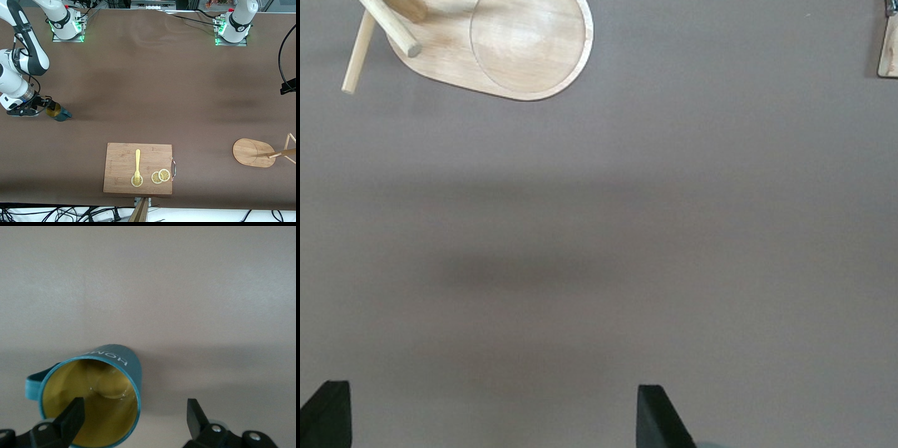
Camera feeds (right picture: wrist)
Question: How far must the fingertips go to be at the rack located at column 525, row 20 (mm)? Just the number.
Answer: 423

